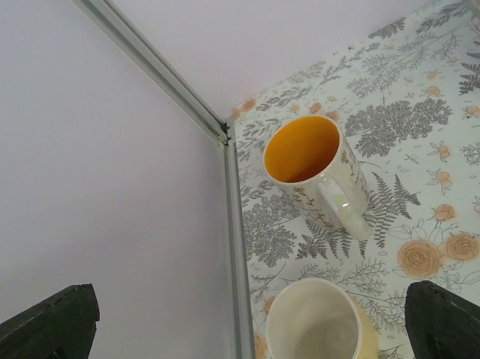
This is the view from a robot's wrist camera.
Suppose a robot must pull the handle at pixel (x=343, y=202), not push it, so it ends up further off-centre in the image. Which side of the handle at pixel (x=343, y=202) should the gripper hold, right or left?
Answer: right
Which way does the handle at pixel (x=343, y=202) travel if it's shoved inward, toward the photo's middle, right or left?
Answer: left
